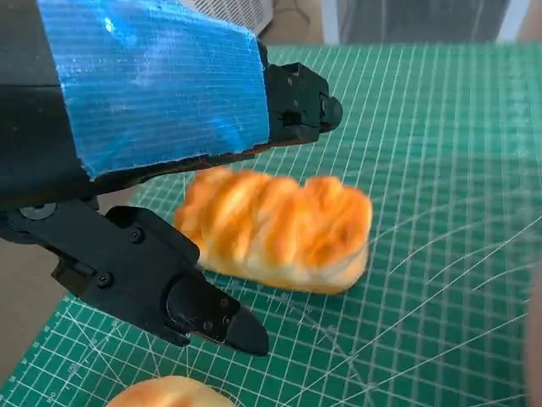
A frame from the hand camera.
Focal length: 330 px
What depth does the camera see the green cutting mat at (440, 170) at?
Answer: Approximately 217 millimetres
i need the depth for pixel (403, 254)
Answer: Approximately 188 millimetres
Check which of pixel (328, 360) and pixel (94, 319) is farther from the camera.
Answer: Pixel (94, 319)
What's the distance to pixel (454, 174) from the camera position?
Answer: Approximately 213 millimetres
